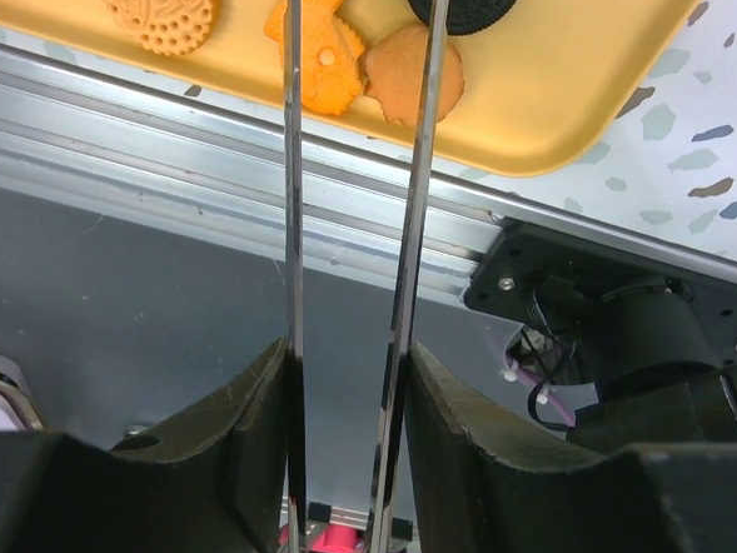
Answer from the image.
<question>Which side of the black disc, right or left from the camera's view, is nearer to the patterned round biscuit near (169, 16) for a hand to reach in?</question>
<answer>left</answer>
<question>If you listed the objects in the order a Hebrew reader scans a line, which comes first, the patterned round biscuit or the black disc?</question>
<answer>the black disc</answer>
